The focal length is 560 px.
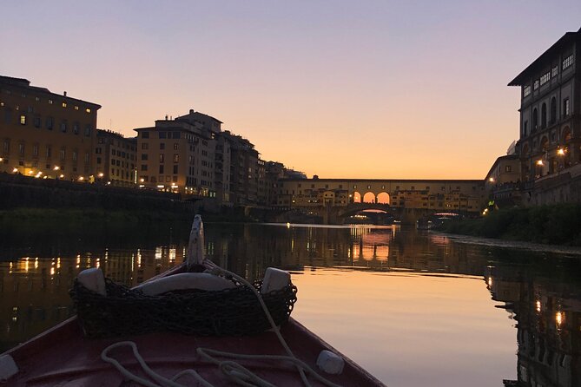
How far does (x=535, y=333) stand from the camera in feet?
29.0

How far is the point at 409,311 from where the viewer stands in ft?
36.5

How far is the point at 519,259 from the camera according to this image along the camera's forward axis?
25219 mm

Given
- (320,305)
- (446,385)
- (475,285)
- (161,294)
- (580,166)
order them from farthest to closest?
(580,166), (475,285), (320,305), (446,385), (161,294)

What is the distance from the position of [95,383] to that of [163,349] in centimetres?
67

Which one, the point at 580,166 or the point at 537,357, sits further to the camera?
the point at 580,166

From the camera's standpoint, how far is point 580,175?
3934 cm

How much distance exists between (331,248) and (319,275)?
1581 centimetres

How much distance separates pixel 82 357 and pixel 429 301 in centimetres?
983

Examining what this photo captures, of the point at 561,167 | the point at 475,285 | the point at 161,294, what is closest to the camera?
the point at 161,294

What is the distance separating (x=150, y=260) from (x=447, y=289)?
34.1ft

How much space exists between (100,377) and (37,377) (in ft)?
1.68

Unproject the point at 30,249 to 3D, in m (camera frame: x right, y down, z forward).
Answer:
(-10.55, 2.28, 22.70)

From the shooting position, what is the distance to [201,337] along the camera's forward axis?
435 centimetres

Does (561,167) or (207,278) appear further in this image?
(561,167)

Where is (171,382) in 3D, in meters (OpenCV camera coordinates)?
(-0.69, 1.09, 3.24)

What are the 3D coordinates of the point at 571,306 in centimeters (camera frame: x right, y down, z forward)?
(576, 233, 1147)

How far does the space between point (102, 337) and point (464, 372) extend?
454cm

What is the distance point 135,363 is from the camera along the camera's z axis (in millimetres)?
3744

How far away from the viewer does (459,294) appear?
13.8 m

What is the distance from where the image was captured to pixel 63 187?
219 ft

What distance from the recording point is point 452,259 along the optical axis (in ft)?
85.9

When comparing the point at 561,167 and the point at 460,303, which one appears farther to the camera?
the point at 561,167
